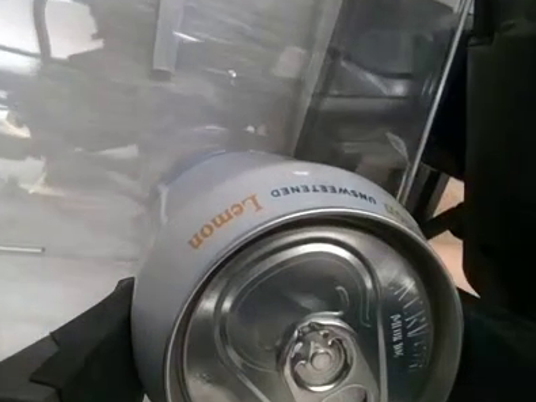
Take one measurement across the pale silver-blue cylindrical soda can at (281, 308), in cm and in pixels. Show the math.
Physical span ~ 6.1 cm
Endpoints: (132, 308), (460, 308)
Apparent span = 460 - 132 = 328 px
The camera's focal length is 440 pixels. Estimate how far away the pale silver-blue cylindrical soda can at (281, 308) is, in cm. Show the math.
Distance = focal length * physical span / apparent span = 440 * 6.1 / 328 = 8.2 cm
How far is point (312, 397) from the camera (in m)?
0.083
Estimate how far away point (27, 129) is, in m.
0.190
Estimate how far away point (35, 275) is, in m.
0.218
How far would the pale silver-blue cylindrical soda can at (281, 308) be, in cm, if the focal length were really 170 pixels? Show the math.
Distance = focal length * physical span / apparent span = 170 * 6.1 / 328 = 3.2 cm
